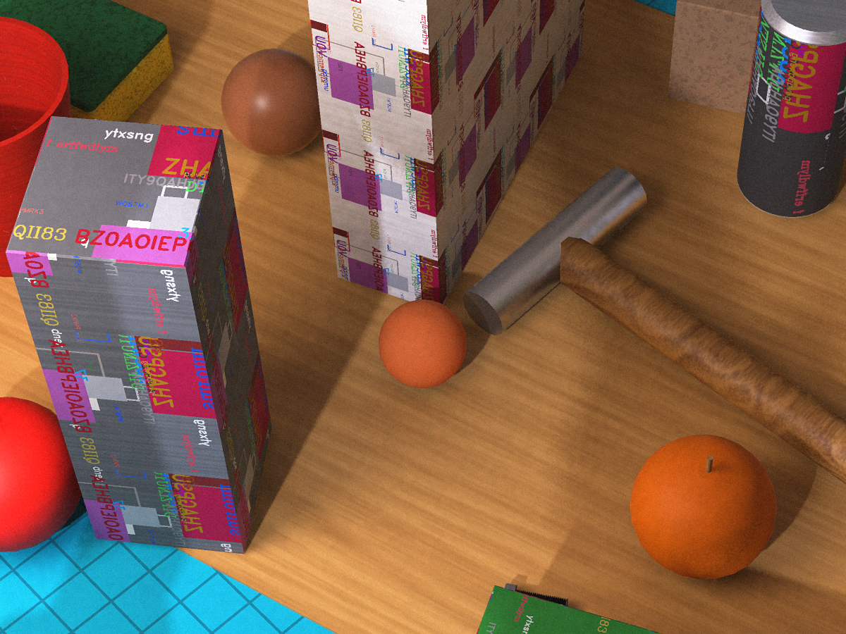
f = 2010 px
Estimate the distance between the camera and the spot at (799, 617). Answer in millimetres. roughly 903mm
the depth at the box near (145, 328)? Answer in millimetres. roughly 797mm
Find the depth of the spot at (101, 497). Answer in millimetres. roughly 908mm
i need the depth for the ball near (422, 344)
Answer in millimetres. roughly 954mm
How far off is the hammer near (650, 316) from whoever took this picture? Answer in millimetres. roughly 978mm
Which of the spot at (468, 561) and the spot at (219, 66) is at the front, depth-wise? the spot at (468, 561)
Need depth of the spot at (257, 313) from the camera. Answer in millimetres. roughly 1017mm
